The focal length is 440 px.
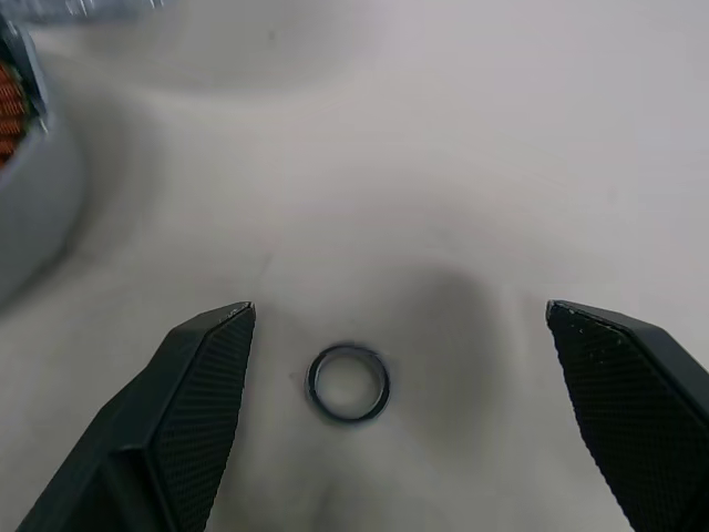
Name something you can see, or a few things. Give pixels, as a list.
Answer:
- small dark ring (349, 384)

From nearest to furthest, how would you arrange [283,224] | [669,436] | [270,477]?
1. [669,436]
2. [270,477]
3. [283,224]

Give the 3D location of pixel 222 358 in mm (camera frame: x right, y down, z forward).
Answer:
(-23, 17, 80)

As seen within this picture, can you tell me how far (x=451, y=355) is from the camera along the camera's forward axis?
107 millimetres

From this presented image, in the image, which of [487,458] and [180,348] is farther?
[487,458]

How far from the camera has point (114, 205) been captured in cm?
11.1

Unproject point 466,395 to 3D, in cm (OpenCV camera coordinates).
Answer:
(2.7, 3.0, 10.3)

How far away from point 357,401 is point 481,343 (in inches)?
1.34

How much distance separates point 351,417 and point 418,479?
1.9 cm

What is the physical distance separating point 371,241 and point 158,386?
6.8cm

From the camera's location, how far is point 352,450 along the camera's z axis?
0.10m

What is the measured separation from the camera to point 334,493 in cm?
9.2

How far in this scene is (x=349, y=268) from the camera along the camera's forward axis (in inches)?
4.47

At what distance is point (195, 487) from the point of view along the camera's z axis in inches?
2.67

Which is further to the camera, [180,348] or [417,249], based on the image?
[417,249]

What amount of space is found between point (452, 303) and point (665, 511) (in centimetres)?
5.8

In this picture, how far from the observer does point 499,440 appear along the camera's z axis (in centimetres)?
9.8

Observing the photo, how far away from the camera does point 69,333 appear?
0.10m
